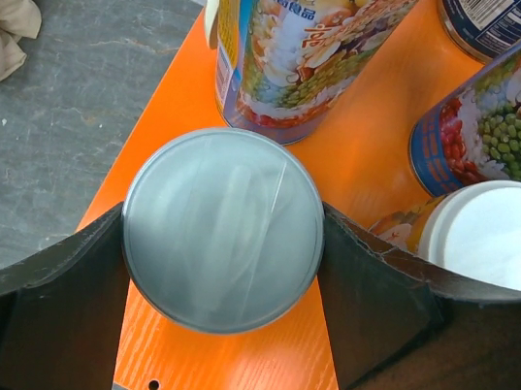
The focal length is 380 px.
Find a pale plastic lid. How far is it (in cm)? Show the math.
Position in the image: (223, 211)
Edge pixels: (223, 128), (223, 333)
Size in the image = 333 − 128 = 205 px
Physical size ≈ 6.8 cm
Distance = focal length × physical size ÷ size in the image = 380 × 6.8 ÷ 205 = 12.6 cm
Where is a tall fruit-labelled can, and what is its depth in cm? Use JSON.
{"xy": [477, 136], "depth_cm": 16.2}
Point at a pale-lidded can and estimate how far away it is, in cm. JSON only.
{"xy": [309, 8], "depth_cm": 10.0}
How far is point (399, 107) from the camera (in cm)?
22.3
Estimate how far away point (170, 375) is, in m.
0.18
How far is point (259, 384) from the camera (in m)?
0.18
